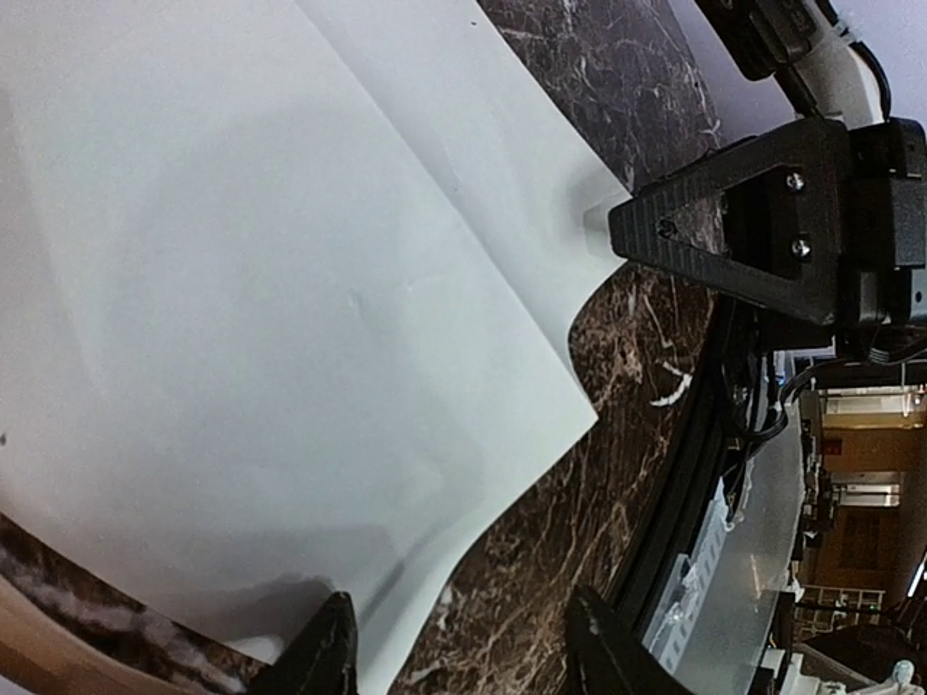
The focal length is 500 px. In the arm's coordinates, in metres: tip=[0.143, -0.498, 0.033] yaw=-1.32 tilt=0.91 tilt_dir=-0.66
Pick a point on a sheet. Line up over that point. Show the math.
Sheet: pixel (300, 259)
Spot straight below the gripper: (403, 588)
Offset right in the picture ≈ -0.026 m
Offset up in the picture ≈ 0.072 m
Picture right, in the arm's axes = (cos(yaw), sin(yaw)) = (cos(-1.32), sin(-1.32)) = (0.248, -0.969)
Picture up, in the arm's axes = (-sin(yaw), cos(yaw)) = (0.969, 0.248)
Move = offset right × picture right + offset up × picture up = -0.026 × (0.248, -0.969) + 0.072 × (0.969, 0.248) = (0.063, 0.043) m
Target = tip + move = (0.143, -0.498) + (0.063, 0.043) = (0.206, -0.455) m
Length of the move = √(0.063² + 0.043²) = 0.076 m
Already lined up (within 0.02 m)? 0.076 ≥ 0.02, so no
